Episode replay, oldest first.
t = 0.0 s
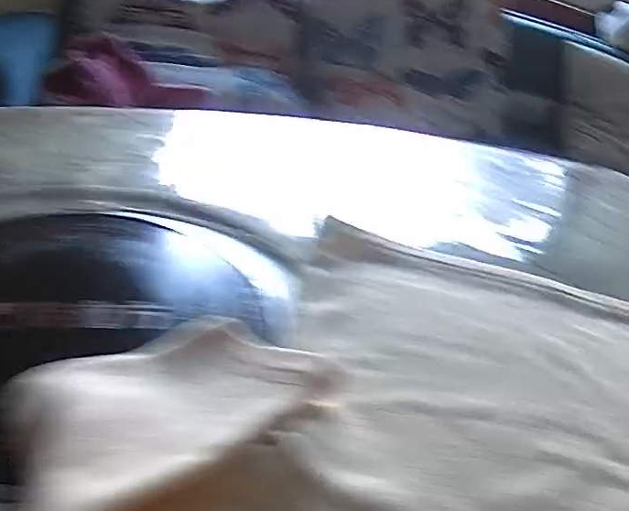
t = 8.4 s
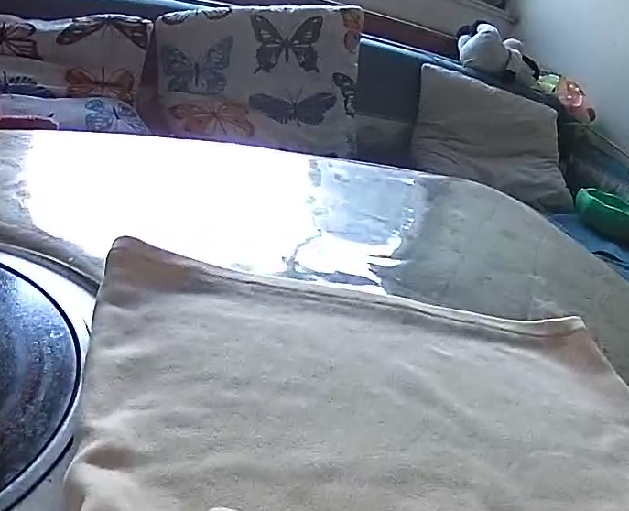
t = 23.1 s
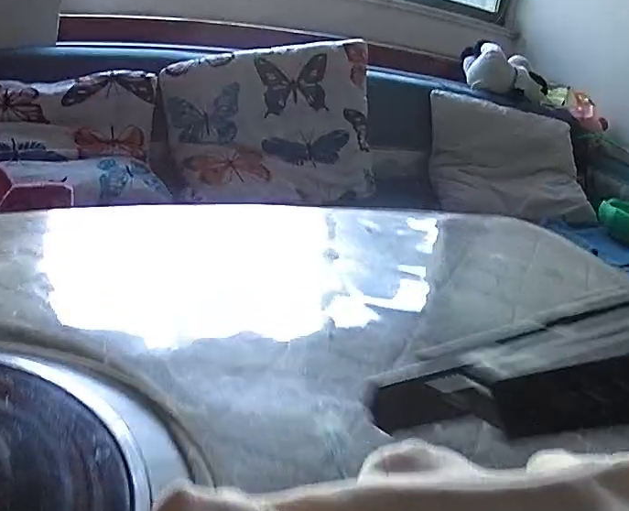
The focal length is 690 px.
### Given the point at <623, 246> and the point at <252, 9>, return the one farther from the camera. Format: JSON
{"estimate": "point at <252, 9>"}

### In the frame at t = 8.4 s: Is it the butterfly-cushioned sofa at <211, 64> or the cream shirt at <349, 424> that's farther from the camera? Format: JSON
{"estimate": "butterfly-cushioned sofa"}

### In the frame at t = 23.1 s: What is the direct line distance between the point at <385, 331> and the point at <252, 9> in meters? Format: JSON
{"estimate_m": 2.396}

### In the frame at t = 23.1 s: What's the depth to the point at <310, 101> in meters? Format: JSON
{"estimate_m": 1.920}

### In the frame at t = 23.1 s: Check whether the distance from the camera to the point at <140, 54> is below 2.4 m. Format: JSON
{"estimate": true}

